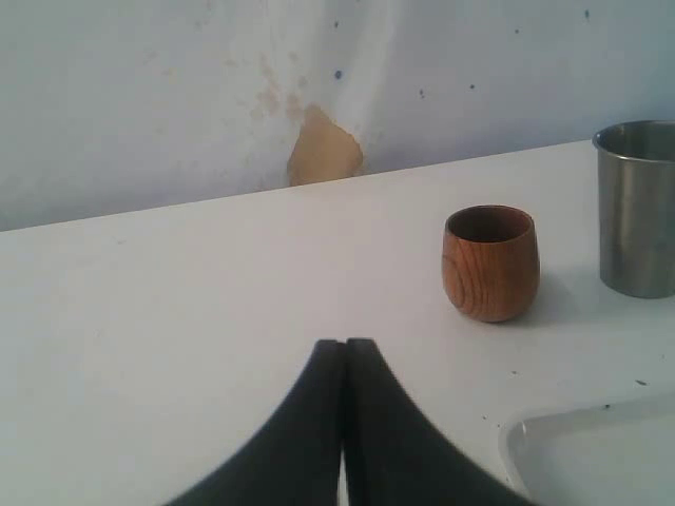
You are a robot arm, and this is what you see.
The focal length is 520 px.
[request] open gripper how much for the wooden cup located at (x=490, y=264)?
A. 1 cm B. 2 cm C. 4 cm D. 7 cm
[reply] D. 7 cm
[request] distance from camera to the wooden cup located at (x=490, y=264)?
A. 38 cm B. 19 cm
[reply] A. 38 cm
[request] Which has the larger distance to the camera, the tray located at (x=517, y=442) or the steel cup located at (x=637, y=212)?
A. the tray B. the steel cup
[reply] B. the steel cup
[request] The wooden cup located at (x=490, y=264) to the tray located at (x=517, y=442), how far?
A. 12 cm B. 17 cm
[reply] A. 12 cm
